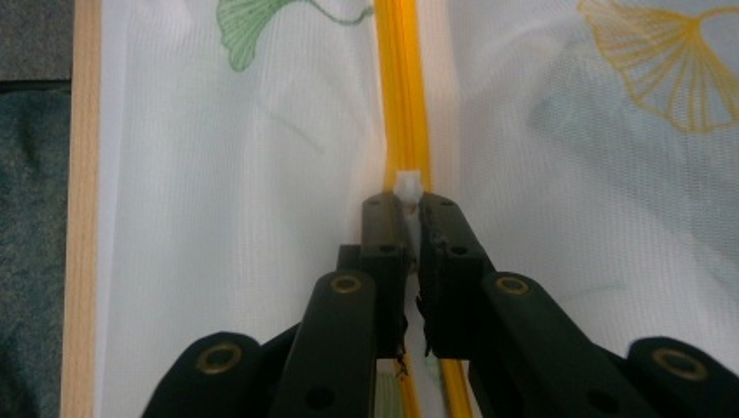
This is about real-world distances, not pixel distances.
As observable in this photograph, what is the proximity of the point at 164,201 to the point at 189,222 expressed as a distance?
2.2 cm

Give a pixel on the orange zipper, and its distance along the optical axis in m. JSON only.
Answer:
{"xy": [400, 86], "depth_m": 0.097}

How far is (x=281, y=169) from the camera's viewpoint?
10.0 centimetres

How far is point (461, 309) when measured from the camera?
74mm

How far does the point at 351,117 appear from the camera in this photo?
10.2cm

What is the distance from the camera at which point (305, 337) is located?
5.6cm

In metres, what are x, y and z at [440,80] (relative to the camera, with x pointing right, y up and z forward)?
(0.019, 0.034, 0.102)

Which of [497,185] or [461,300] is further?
[497,185]

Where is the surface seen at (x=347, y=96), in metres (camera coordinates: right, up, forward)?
(-0.006, 0.030, 0.102)

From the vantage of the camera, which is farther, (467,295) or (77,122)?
(77,122)

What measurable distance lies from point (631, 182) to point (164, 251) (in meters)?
0.136

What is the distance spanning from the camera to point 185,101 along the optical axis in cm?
12.2

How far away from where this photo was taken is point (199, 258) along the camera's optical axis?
96 millimetres

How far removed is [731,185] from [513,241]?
0.249 feet

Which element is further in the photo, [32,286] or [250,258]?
[32,286]

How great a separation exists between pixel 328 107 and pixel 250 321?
0.194ft

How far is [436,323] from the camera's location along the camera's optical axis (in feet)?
0.249

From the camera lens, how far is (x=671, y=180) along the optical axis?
0.381ft
